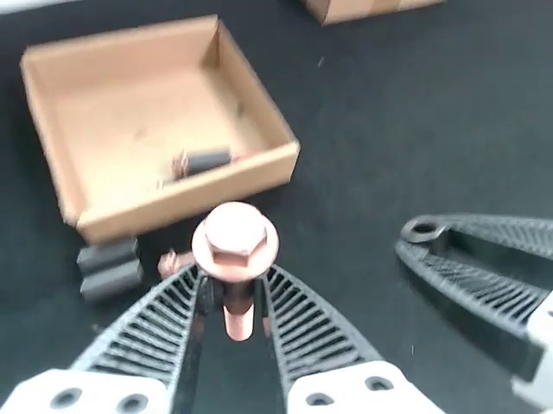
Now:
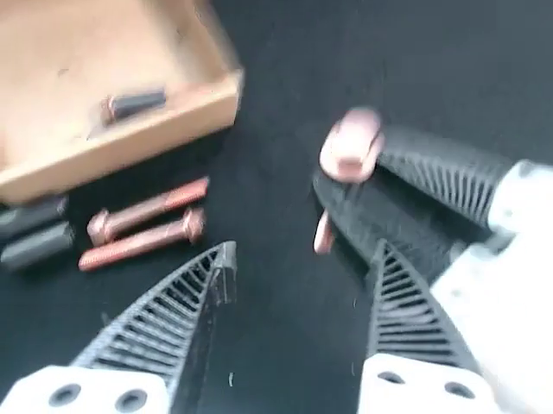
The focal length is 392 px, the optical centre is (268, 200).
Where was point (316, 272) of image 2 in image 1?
hidden
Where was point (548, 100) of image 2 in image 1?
out of view
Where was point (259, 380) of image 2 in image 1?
out of view
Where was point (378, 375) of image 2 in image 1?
on the gripper
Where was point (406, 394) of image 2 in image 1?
on the gripper
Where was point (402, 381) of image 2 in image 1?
on the gripper
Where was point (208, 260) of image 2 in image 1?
on the gripper
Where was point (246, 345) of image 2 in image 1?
out of view
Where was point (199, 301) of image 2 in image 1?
on the gripper
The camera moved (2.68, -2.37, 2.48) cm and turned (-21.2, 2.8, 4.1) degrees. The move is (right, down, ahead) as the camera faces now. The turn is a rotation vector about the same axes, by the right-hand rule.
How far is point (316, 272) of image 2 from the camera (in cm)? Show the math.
Same point in image 1: hidden, so can't triangulate
Depth ≈ 24.7 cm
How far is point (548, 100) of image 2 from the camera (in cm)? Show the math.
Same point in image 1: out of view, so can't triangulate
Depth ≈ 30.6 cm
